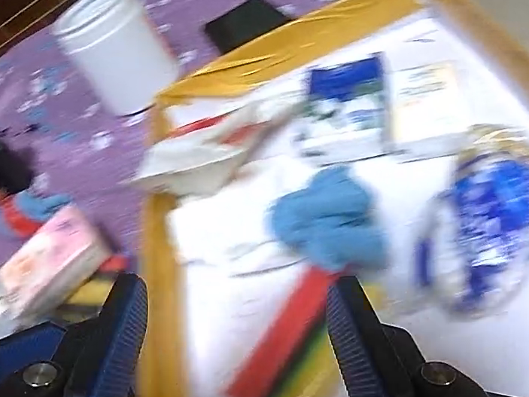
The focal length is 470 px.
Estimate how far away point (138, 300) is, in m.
0.105
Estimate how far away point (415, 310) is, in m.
0.198
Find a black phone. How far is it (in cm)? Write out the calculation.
Location: (246, 21)
Edges: (210, 41), (276, 6)
Size in the image = √((276 - 210)² + (41 - 6)²) = 75 px
Actual size ≈ 7.7 cm
Depth = focal length × actual size / size in the image = 470 × 7.7 / 75 = 48.3 cm
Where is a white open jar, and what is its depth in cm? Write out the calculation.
Location: (114, 55)
Edges: (82, 74), (158, 31)
Size in the image = √((158 - 82)² + (74 - 31)²) = 87 px
Actual size ≈ 8.1 cm
Depth = focal length × actual size / size in the image = 470 × 8.1 / 87 = 43.8 cm
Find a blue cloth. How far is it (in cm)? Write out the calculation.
Location: (327, 221)
Edges: (298, 256), (375, 204)
Size in the image = √((375 - 298)² + (256 - 204)²) = 93 px
Actual size ≈ 4.2 cm
Depth = focal length × actual size / size in the image = 470 × 4.2 / 93 = 21.2 cm
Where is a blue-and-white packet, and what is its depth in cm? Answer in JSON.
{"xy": [482, 243], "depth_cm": 17.3}
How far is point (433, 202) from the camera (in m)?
0.232
